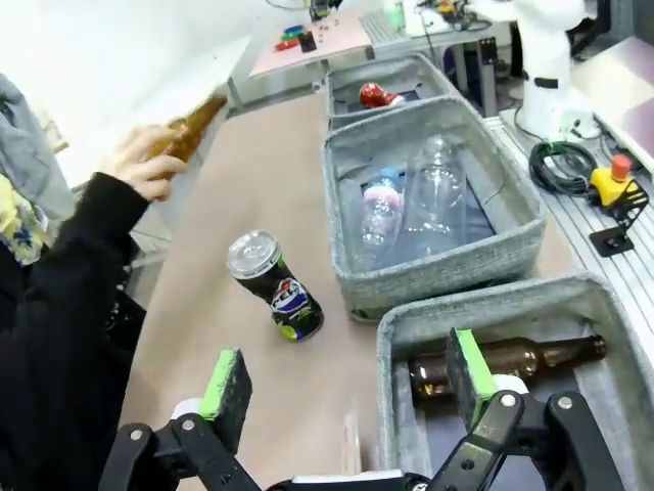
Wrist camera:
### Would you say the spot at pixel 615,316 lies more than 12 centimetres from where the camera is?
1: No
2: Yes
2

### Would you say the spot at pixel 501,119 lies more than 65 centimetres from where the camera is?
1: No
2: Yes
2

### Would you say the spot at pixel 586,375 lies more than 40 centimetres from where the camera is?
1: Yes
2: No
2

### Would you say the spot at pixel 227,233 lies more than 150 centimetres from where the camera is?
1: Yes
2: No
2

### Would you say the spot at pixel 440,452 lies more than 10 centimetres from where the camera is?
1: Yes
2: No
1

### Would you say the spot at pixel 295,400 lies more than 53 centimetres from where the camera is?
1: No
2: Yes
1

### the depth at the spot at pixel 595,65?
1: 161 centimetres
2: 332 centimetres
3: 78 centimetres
3

